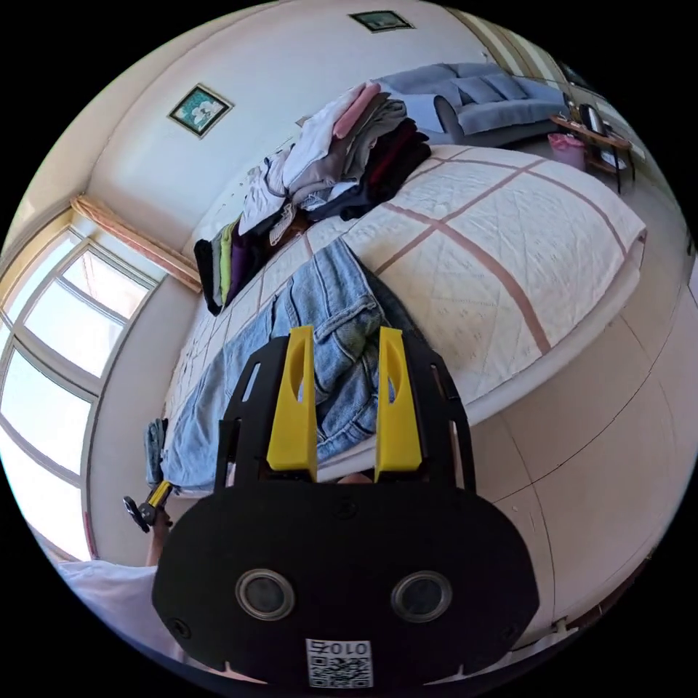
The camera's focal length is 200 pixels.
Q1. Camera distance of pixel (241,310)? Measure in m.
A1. Maybe 0.590 m.

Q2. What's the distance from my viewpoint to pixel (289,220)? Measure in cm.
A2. About 49.8 cm from the camera.

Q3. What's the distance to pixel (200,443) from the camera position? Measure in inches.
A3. Estimated at 16.1 in.

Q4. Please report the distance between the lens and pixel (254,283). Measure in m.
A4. 0.638 m from the camera.

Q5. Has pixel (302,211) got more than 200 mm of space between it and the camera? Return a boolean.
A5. true

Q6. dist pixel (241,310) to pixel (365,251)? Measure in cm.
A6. 46.5 cm or so.

